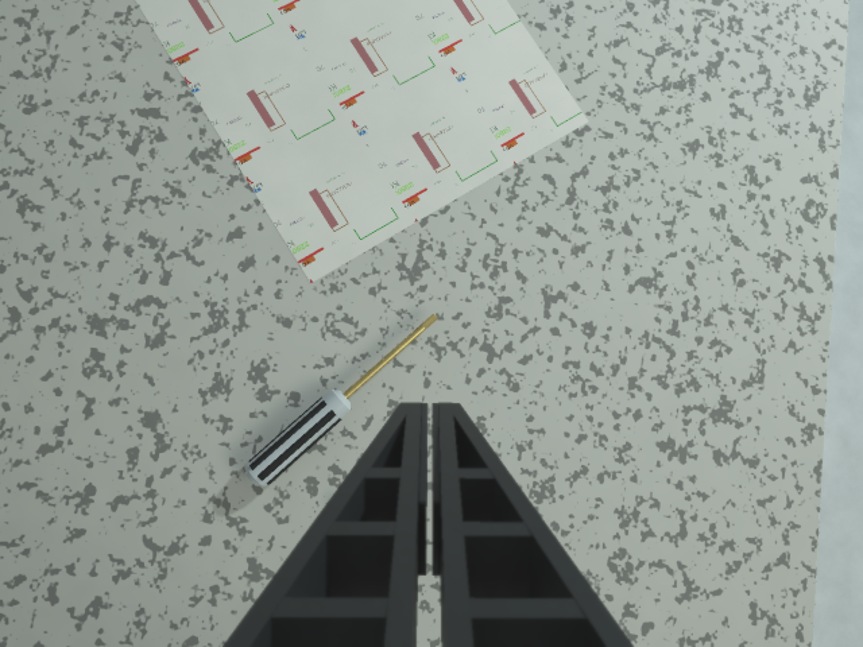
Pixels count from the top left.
Which way should you move, and how far in each direction, so you point directly at the sheet of paper at (364, 107), in centimetres? A rough figure will do. Positive means right and up. Answer: (-4, 8)
To center the surface at (612, 570) on the gripper's axis, what sideways and vertical motion is required, in centimetres? A rough figure will do. Count right and up as positive. Answer: (11, -18)
sideways and vertical correction to aim the gripper at the surface at (100, 546), in centimetres? A rough figure will do. Count right and up as positive. Answer: (-18, -15)
If I wanted my jaws lined up with the screwdriver at (314, 422), how far would I slide sideways, in centimetres? A rough figure will do. Positive means right. Answer: -6
